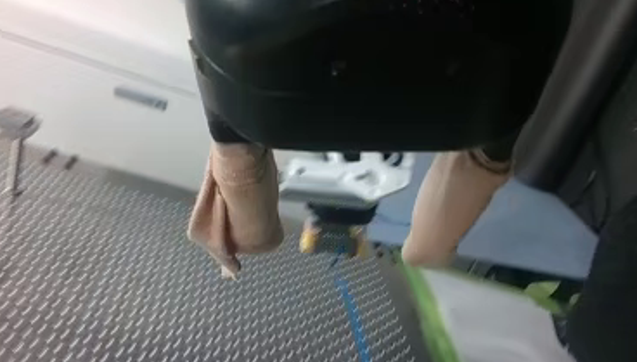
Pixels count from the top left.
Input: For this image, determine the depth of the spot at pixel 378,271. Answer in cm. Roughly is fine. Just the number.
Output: 82
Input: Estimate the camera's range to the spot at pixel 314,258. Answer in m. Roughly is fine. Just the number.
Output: 0.78
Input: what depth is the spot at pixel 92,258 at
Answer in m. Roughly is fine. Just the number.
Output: 0.59
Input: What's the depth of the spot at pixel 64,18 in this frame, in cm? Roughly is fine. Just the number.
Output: 125
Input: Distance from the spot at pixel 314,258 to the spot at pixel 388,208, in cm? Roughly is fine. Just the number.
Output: 28
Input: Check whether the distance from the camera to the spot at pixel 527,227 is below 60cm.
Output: no
